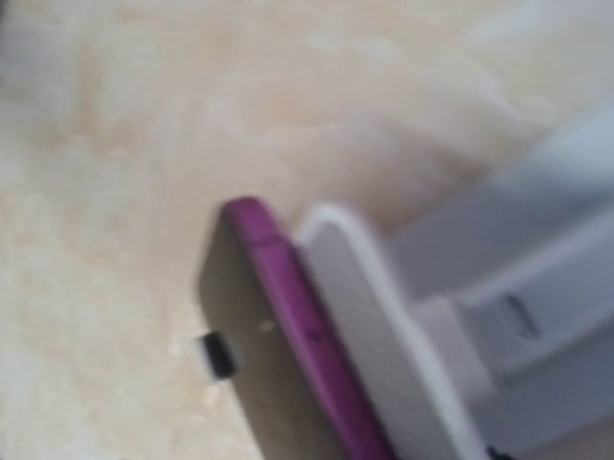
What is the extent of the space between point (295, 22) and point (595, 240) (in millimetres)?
118

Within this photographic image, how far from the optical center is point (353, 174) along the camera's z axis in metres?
0.15

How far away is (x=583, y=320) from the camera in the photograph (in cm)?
10.9

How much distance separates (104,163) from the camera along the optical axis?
204mm

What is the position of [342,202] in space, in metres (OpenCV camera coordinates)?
(0.012, -0.008, 0.149)

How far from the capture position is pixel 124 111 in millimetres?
200

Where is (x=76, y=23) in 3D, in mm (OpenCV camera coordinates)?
(-115, -105, 225)

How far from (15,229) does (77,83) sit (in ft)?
0.28

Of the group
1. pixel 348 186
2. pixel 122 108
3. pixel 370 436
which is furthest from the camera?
pixel 122 108

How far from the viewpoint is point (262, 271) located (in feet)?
0.29

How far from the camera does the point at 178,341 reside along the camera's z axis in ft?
0.58

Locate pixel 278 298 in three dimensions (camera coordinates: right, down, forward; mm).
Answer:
(-4, 12, 85)

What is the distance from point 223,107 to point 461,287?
10.5cm

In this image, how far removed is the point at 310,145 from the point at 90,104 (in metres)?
0.12

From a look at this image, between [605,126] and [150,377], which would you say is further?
[150,377]

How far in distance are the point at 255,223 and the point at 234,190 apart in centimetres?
7.8

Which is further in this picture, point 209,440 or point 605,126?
point 209,440

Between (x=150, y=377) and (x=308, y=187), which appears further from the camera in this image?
(x=150, y=377)

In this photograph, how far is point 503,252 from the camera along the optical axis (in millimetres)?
122

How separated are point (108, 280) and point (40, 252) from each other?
0.181ft

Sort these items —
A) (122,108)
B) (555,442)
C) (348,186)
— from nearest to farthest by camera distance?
(555,442) < (348,186) < (122,108)

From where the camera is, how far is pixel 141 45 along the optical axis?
0.651 feet

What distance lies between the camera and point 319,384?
0.257 ft
